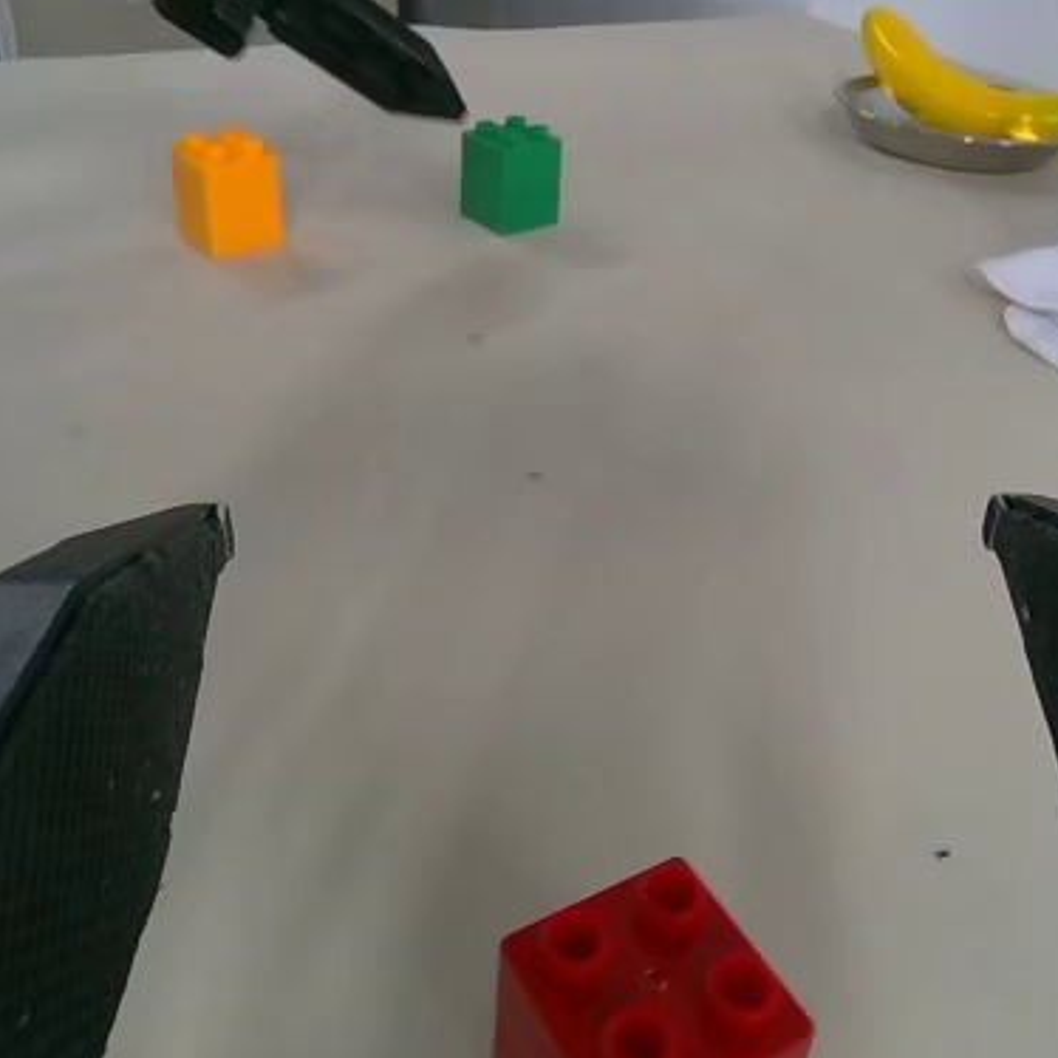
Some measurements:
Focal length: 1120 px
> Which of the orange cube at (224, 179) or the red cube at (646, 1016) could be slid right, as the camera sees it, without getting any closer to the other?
The red cube
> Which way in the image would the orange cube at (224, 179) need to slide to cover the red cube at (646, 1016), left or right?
Right
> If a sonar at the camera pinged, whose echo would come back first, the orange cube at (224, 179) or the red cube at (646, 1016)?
The red cube
